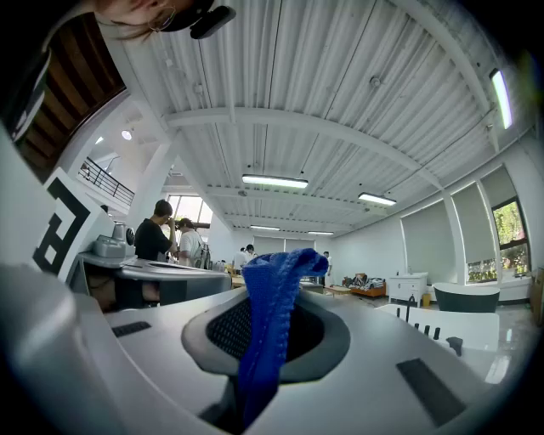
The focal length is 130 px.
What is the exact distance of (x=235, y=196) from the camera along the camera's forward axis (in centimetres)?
304.9

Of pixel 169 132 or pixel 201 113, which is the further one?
pixel 169 132

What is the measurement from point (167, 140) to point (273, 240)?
5293 mm

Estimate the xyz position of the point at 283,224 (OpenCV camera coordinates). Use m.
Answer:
(0.580, -0.006, 5.061)

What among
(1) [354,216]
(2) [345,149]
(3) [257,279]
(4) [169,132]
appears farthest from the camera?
(1) [354,216]

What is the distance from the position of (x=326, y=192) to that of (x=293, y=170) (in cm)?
114.6

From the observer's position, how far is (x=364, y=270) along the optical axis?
4.077m

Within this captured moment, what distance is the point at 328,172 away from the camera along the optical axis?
2324mm

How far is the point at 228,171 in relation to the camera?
2.511m

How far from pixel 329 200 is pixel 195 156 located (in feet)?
10.705

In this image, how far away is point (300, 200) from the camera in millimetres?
3129

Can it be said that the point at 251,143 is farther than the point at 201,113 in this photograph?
Yes

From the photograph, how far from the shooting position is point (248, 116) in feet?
4.119

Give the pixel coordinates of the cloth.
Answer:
(266,327)

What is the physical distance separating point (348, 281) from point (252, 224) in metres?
4.451

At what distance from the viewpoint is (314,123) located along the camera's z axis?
4.275 ft

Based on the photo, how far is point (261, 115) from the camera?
1250 millimetres

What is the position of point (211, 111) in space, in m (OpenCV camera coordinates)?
(-0.704, -1.389, 1.200)
